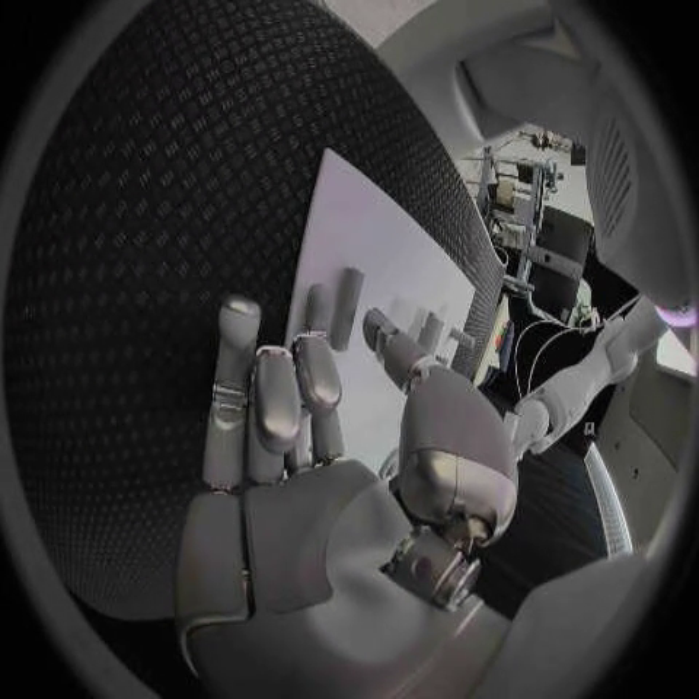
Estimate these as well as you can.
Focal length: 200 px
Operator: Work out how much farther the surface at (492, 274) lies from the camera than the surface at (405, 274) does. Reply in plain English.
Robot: About 25.4 cm further away.
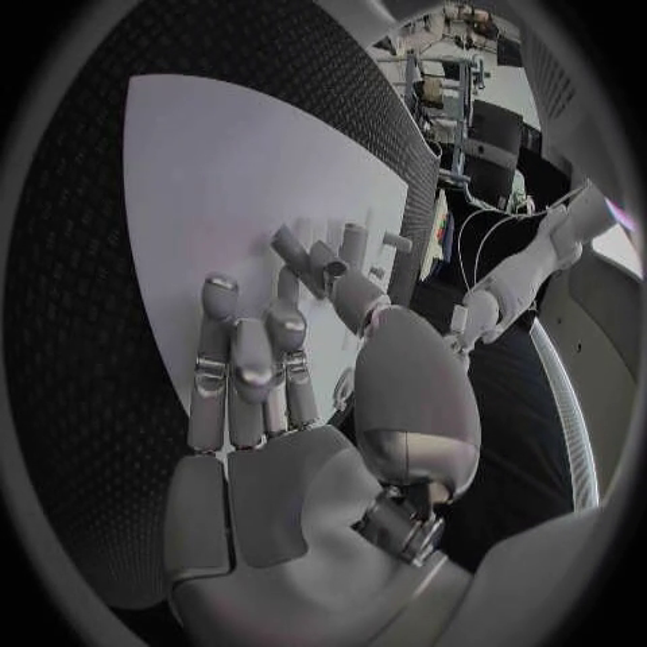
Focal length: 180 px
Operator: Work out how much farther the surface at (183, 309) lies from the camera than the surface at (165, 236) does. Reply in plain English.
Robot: About 2.1 cm further away.
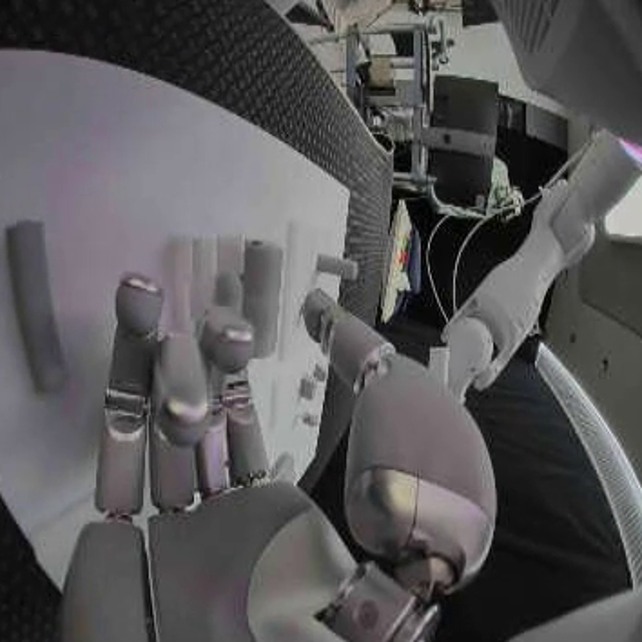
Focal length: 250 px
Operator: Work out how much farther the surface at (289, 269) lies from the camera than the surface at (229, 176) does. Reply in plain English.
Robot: About 7.9 cm further away.
